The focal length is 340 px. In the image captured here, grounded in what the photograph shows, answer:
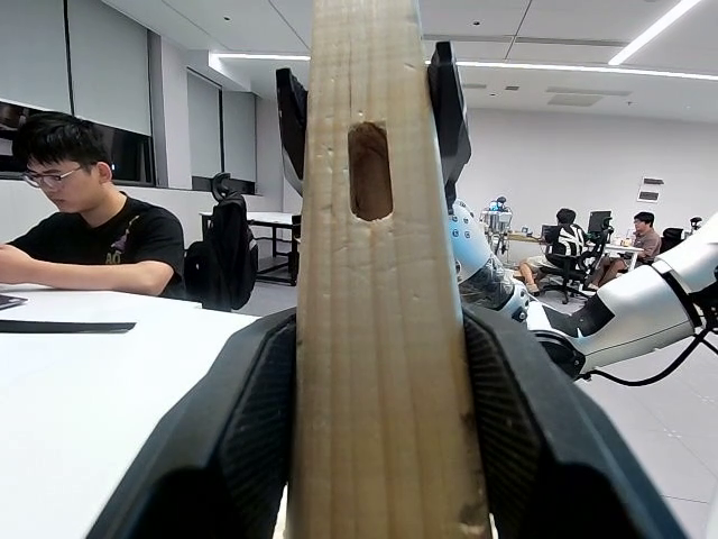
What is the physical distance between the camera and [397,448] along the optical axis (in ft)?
0.227

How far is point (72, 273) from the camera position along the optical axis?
2.734 feet

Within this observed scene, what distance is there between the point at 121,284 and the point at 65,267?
0.410 ft

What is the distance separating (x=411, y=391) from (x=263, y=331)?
3.5 centimetres

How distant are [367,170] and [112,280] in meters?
1.010

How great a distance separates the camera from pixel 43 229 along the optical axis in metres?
0.991

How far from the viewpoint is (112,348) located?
58.8cm

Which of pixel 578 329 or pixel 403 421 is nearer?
pixel 403 421

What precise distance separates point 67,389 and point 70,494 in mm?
217

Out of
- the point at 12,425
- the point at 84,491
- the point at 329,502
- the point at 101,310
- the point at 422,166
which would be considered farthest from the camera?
the point at 101,310

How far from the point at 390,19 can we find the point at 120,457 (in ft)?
1.489

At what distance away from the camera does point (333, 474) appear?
0.223 feet

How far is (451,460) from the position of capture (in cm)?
6.8

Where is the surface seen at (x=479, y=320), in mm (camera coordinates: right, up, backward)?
(24, -6, -76)

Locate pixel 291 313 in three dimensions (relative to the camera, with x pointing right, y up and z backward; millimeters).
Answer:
(-20, -6, -85)

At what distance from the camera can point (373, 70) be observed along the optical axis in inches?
3.99

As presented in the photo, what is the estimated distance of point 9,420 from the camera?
0.394 m

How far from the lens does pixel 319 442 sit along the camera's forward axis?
0.229ft

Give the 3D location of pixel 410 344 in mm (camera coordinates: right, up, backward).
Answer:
(9, -12, -76)

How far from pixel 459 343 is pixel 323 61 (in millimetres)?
94

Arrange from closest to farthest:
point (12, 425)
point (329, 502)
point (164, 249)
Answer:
point (329, 502), point (12, 425), point (164, 249)

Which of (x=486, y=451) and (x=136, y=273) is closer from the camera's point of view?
(x=486, y=451)

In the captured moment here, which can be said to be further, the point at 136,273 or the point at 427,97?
the point at 136,273
